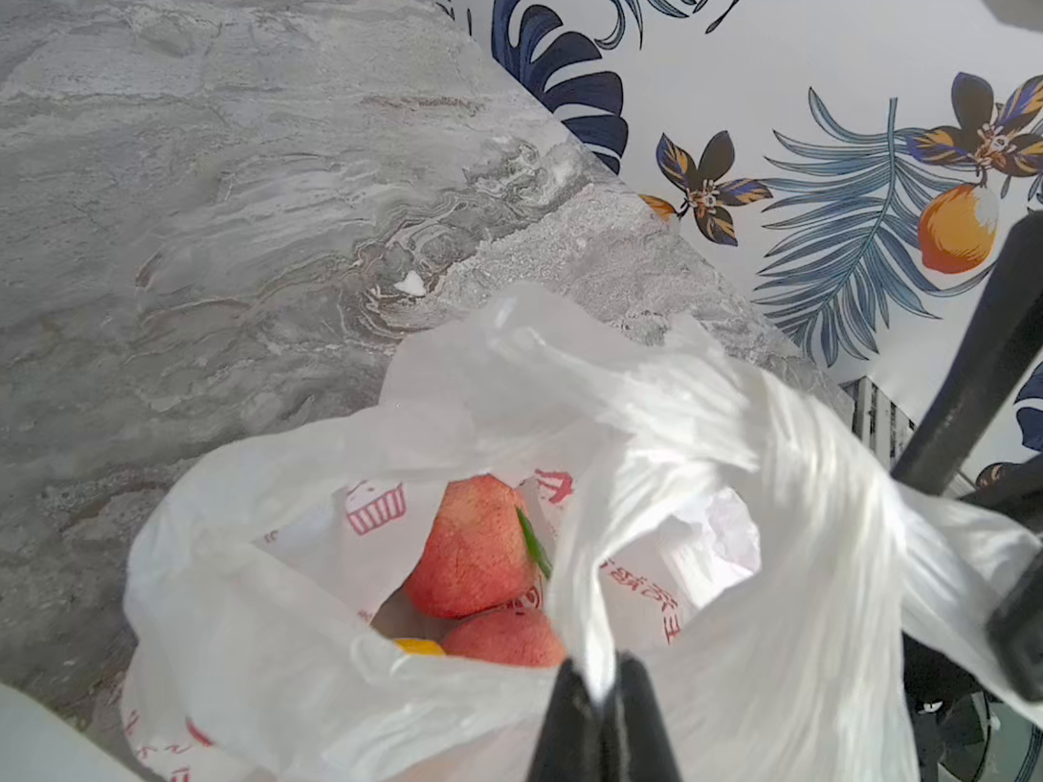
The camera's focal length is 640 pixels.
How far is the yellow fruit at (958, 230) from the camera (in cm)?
59.6
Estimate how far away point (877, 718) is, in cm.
10.8
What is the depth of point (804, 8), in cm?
57.3
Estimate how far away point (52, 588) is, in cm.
25.1
